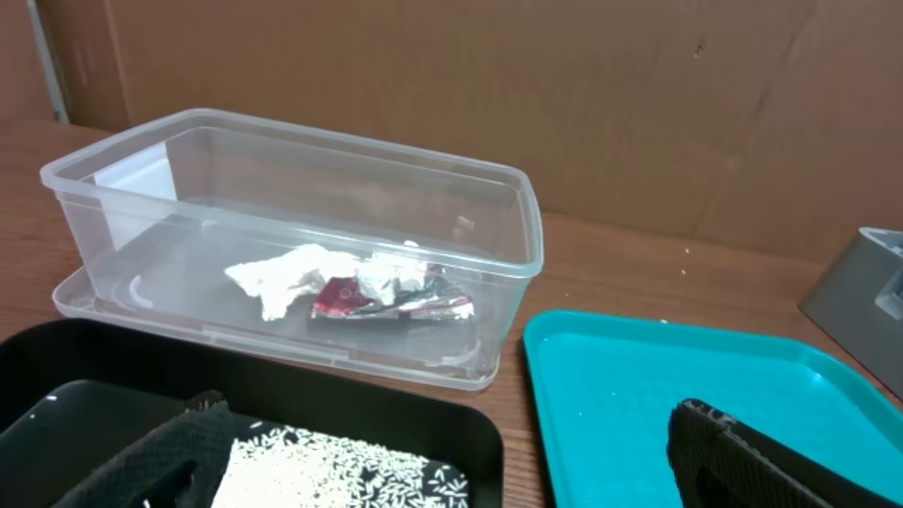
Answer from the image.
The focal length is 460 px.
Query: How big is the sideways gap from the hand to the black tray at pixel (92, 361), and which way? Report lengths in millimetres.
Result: 212 mm to the left
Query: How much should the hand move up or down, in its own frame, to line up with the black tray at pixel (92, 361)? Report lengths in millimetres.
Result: 101 mm down
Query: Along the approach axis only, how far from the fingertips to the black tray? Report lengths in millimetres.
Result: 140 mm
